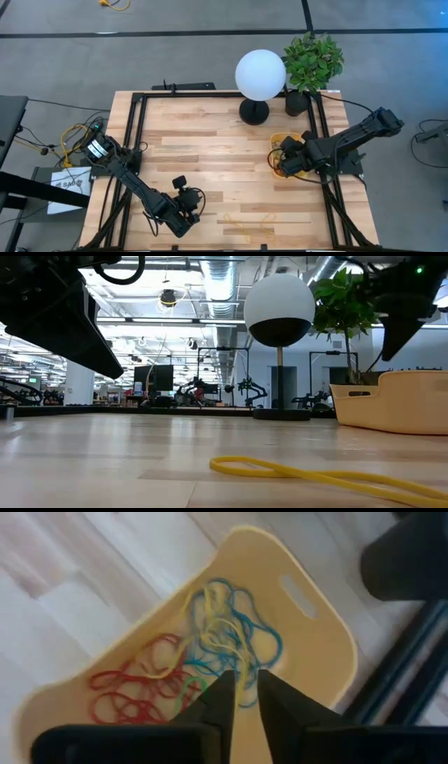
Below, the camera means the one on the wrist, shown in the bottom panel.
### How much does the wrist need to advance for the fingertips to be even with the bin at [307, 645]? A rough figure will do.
5 inches from the fingertips.

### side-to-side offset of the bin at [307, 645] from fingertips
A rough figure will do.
My estimate is 3 inches to the right.

